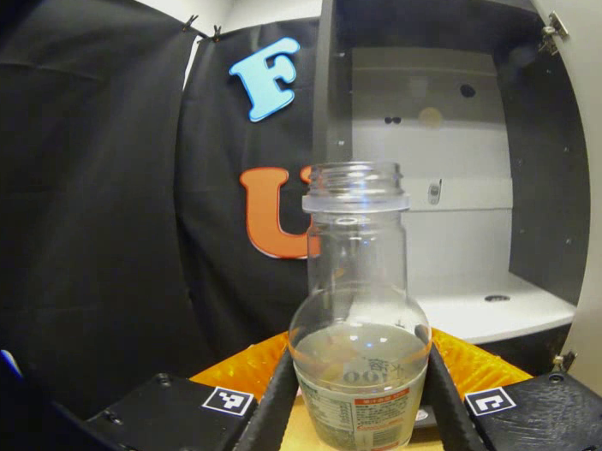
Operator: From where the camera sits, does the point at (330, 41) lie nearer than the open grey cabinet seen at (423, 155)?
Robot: yes
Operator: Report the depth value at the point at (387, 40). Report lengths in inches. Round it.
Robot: around 18 inches
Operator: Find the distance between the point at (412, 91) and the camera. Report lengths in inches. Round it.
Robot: around 20 inches
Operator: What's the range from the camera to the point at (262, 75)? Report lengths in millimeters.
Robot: around 852 millimeters
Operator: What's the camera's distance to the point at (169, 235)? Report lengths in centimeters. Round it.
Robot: around 86 centimeters
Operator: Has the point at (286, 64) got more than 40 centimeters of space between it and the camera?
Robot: yes
